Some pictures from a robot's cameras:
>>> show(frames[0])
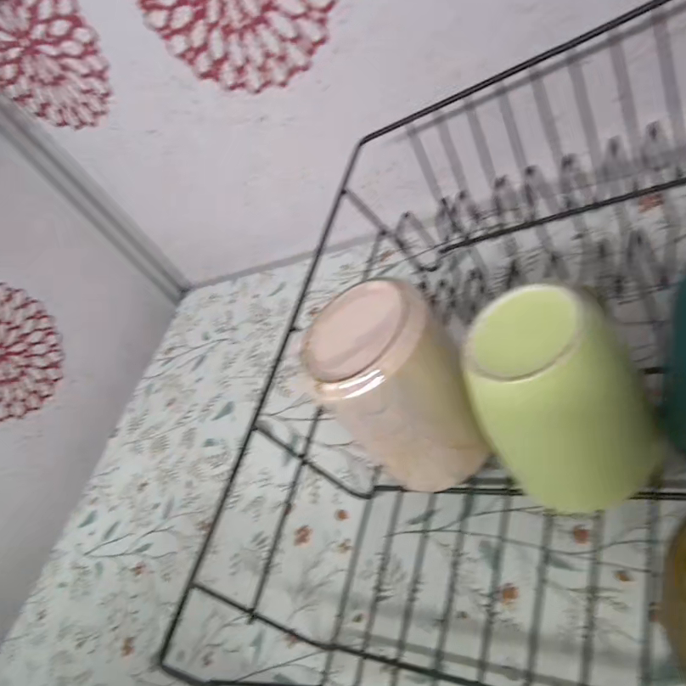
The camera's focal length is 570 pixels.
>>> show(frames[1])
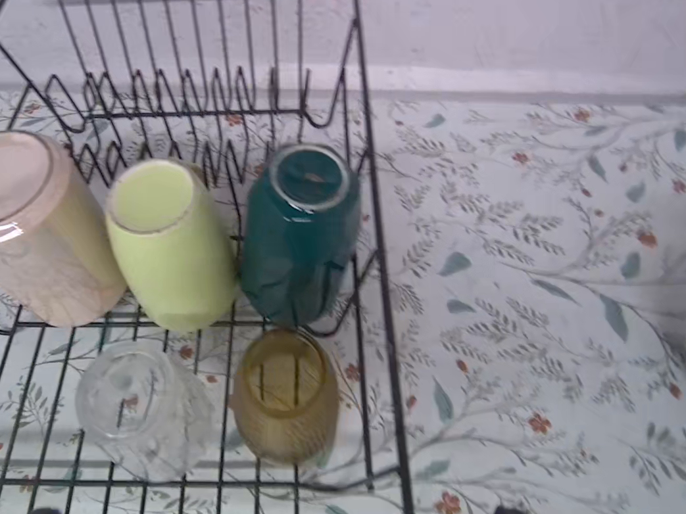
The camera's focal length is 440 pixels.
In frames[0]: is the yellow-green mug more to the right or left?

right

